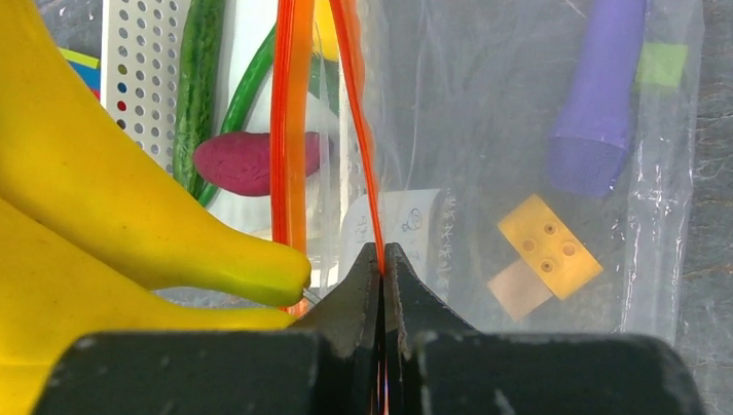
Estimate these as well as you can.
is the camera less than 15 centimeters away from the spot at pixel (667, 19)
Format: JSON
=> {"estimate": false}
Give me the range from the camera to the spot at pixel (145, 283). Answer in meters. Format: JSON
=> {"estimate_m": 0.104}
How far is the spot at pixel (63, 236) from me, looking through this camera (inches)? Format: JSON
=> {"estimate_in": 3.6}
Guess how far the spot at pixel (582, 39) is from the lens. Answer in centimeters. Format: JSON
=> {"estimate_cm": 29.2}
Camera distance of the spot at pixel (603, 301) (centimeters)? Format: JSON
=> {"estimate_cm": 28.1}
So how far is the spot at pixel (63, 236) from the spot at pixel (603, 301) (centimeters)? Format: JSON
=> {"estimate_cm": 29.2}
